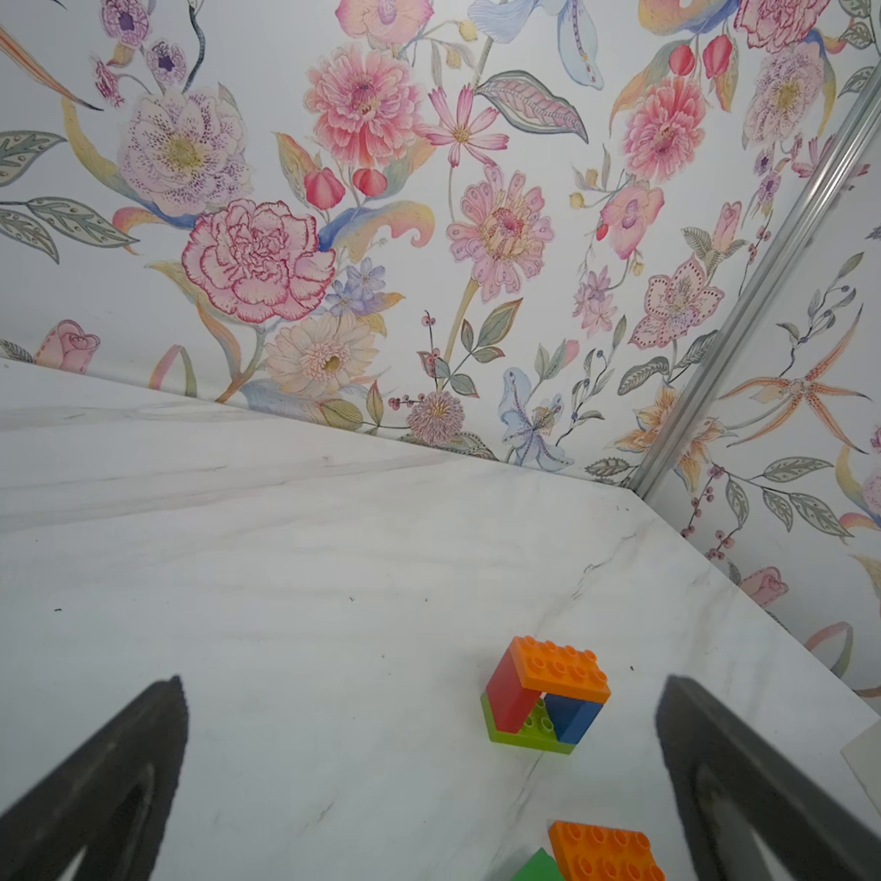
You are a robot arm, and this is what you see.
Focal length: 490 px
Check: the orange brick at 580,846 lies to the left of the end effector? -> No.
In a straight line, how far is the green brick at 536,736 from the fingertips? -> That's about 28.6 centimeters.
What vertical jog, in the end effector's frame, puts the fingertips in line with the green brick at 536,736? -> Shift 23.4 centimeters down.
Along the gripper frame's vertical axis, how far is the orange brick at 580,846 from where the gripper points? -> Shift 23.5 centimeters down.
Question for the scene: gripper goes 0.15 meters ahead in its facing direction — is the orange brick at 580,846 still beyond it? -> No.
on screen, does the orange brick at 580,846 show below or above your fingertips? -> The orange brick at 580,846 appears below the fingertips in the picture.
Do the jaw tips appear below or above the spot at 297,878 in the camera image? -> In the camera image, the jaw tips are above the spot at 297,878.
